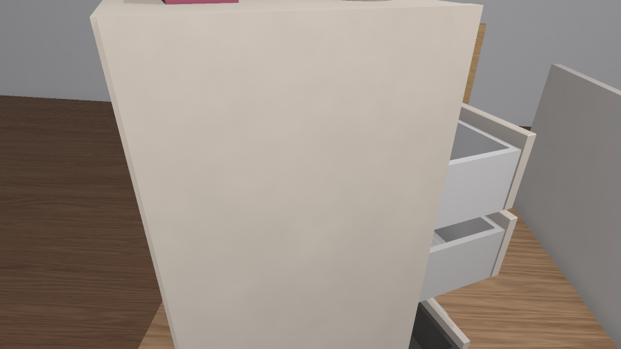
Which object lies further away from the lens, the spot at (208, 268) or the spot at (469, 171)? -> spot at (469, 171)
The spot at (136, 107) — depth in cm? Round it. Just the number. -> 21
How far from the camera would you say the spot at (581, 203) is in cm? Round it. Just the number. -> 77
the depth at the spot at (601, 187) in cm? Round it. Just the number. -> 72
